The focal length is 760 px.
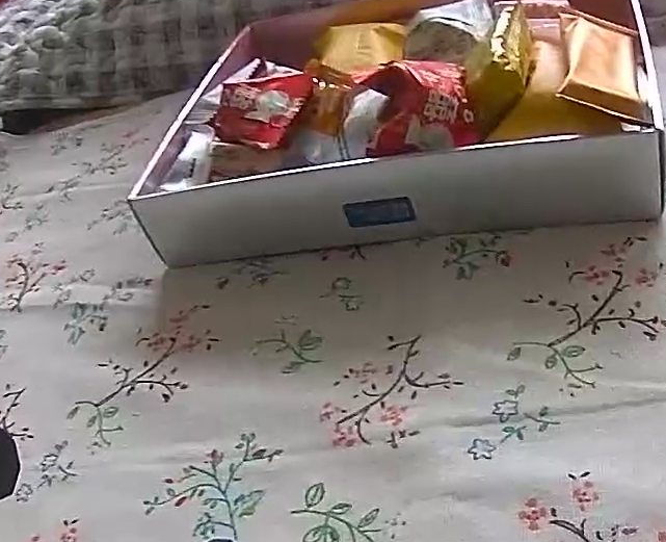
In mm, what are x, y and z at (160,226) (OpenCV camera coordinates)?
(-87, -23, 382)

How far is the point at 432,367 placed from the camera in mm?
292

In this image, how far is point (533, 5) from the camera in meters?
0.383

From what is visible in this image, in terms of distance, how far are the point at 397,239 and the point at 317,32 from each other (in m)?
0.210

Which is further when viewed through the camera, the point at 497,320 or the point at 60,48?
the point at 60,48

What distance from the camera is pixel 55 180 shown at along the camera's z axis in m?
0.518

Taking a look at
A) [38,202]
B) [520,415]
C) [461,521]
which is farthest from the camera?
[38,202]

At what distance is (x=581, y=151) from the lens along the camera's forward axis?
0.303 metres

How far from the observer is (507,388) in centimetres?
27.2

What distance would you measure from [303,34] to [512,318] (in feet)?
0.949

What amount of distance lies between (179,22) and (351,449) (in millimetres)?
400

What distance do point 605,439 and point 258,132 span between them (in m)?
0.217

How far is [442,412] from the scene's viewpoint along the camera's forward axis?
27.2 cm

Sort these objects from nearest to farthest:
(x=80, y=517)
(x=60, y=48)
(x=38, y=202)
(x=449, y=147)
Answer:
(x=80, y=517) < (x=449, y=147) < (x=38, y=202) < (x=60, y=48)

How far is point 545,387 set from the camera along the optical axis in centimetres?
26.7

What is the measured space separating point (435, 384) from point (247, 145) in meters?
0.157

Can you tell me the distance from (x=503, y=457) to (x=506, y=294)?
0.079 m

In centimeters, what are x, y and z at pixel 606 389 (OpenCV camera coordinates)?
(9.6, 4.1, 25.8)

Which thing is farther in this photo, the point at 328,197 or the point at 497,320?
the point at 328,197

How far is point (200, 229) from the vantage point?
1.240ft

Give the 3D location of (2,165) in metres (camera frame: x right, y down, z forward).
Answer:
(-0.260, -0.087, 0.564)

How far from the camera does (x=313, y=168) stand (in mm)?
338

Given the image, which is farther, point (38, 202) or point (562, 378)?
point (38, 202)
